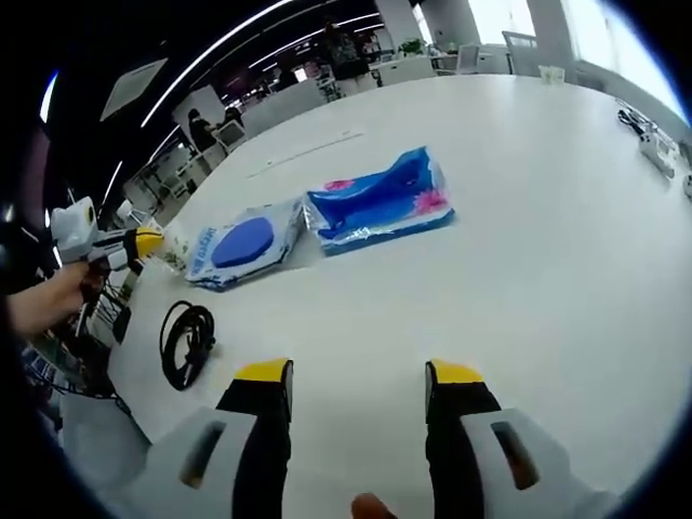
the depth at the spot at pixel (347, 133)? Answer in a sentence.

The spot at pixel (347, 133) lies at roughly 0.421 m from the camera.

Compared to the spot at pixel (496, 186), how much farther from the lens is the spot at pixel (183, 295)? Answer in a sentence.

The extra depth of the spot at pixel (183, 295) over the spot at pixel (496, 186) is 0.086 m.

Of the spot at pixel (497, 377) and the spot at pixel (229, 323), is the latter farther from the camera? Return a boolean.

True

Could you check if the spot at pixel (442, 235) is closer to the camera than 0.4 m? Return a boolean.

True

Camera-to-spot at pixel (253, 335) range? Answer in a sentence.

The spot at pixel (253, 335) lies at roughly 0.186 m from the camera.

